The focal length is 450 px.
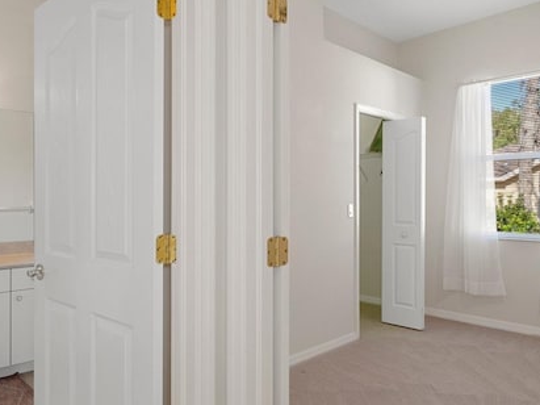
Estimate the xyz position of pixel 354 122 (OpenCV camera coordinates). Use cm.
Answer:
(74, -71, 415)

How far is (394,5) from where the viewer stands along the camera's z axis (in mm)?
4363

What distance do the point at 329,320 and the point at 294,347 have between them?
49 centimetres

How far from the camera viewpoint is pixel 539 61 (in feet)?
14.7

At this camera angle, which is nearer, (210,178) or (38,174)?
(210,178)

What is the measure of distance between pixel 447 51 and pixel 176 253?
4539 mm

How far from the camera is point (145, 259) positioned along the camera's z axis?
4.54 ft

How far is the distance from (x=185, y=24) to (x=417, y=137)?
350cm

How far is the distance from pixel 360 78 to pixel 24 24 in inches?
114

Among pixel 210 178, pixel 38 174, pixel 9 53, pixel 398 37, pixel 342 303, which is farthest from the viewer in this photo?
pixel 398 37

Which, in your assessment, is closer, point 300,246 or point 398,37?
point 300,246

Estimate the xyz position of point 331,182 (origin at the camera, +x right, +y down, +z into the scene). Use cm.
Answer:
(51, -17, 393)

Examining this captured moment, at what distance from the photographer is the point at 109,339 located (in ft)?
4.94

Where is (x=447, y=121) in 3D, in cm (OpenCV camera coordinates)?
(185, -86, 502)

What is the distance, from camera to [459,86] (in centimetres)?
492

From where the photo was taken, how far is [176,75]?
1.40 m

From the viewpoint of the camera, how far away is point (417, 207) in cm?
449

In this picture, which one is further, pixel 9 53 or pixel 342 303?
pixel 342 303

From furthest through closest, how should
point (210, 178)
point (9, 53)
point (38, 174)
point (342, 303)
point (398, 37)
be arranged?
1. point (398, 37)
2. point (342, 303)
3. point (9, 53)
4. point (38, 174)
5. point (210, 178)

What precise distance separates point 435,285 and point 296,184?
97.2 inches

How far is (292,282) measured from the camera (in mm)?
3494

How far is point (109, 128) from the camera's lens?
148 cm

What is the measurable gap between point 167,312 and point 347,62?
318 centimetres
